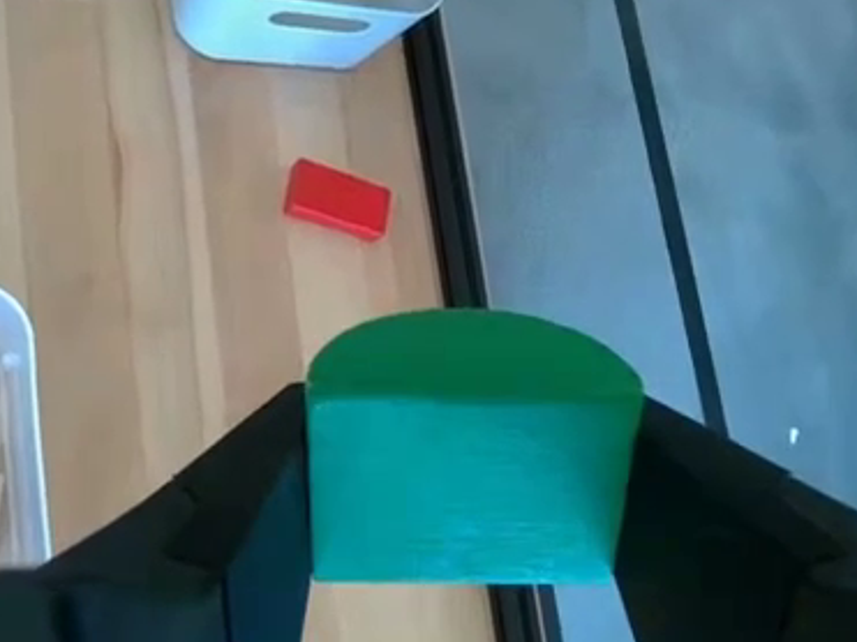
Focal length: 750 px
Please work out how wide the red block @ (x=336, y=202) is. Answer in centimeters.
3.5cm

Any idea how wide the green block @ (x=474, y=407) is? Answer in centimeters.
3.8cm

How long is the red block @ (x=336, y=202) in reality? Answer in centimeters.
6.3cm

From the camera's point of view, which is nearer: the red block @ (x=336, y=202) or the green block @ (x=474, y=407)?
The green block

